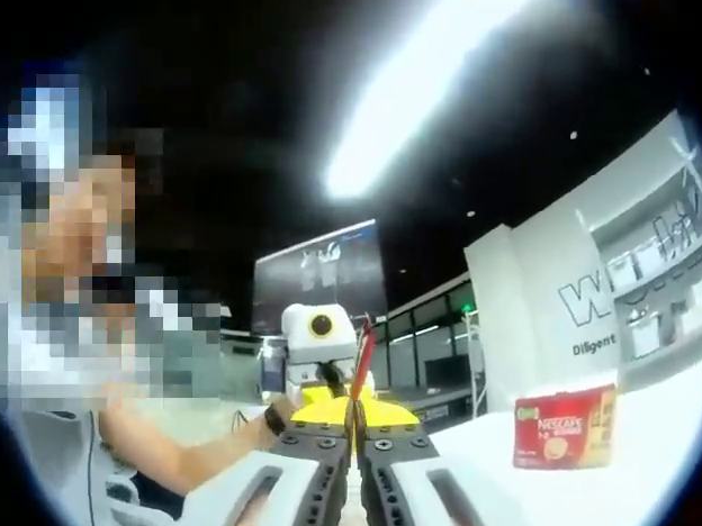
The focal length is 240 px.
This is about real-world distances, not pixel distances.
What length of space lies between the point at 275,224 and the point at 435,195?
1.787m

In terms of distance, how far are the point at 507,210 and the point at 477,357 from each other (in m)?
1.735

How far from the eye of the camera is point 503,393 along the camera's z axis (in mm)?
1960

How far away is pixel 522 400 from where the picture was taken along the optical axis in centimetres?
33.6

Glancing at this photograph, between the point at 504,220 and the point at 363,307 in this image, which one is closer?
the point at 363,307

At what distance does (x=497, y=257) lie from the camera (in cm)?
249.5

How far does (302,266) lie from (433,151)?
163.7 centimetres

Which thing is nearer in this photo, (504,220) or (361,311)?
(361,311)

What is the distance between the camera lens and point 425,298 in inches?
171.85

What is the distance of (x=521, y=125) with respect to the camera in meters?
1.402

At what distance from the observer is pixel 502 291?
2.352 m

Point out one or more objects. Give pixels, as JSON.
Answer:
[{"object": "red pouch", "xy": [362, 361]}]

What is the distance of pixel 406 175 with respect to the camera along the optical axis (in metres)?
2.089

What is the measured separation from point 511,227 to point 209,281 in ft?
15.239

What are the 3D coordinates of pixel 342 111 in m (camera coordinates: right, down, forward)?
(-0.067, -1.160, 1.553)

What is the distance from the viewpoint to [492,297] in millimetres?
2470

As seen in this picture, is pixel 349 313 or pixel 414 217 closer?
pixel 349 313

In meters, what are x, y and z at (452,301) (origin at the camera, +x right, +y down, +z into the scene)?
(1.772, 0.651, 3.844)
